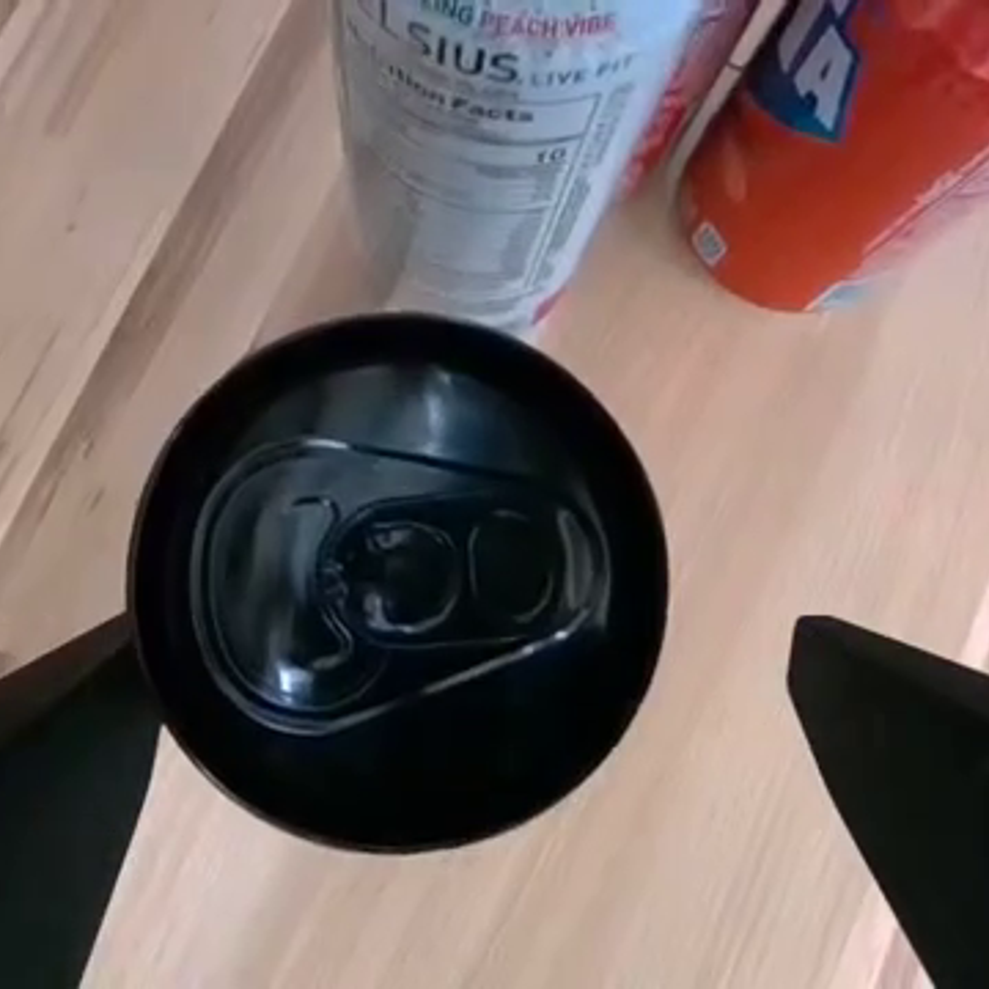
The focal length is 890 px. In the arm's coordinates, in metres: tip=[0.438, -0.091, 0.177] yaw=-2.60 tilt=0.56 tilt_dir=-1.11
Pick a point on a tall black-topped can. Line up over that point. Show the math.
Tall black-topped can: at (399, 575)
Where the gripper would land: (506, 648)
Gap right in the picture ≈ -0.014 m
Gap up in the picture ≈ 0.008 m
Picture right, in the arm's axes = (cos(yaw), sin(yaw)) = (cos(-2.60), sin(-2.60)) = (-0.857, -0.516)
Picture up, in the arm's axes = (-sin(yaw), cos(yaw)) = (0.516, -0.857)
Move = gap right · picture right + gap up · picture up = -0.014 · (-0.857, -0.516) + 0.008 · (0.516, -0.857) = (0.016, 0.000) m
Target = tip + move = (0.438, -0.091) + (0.016, 0.000) = (0.454, -0.091) m
Distance to move = √(0.016² + 0.000²) = 0.016 m
Lined up to begin with (within 0.02 m)? 0.016 < 0.02, so yes
